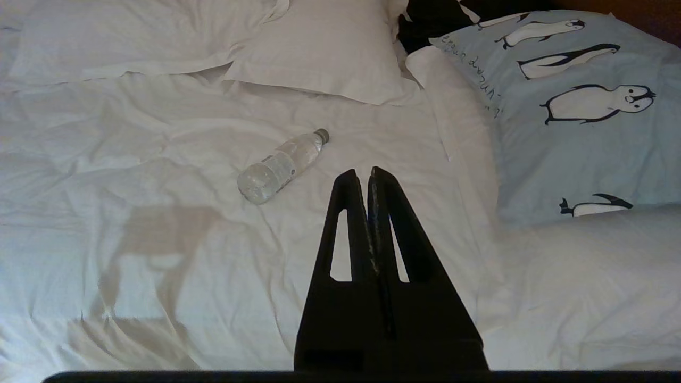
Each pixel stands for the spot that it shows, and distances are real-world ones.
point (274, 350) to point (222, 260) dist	0.149 m.
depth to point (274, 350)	0.450 m.
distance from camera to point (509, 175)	0.445 m.
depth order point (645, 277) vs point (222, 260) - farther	Point (222, 260).
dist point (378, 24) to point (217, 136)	0.494 m.
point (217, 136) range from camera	0.722 m.
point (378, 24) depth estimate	0.875 m.
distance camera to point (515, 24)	0.619 m.
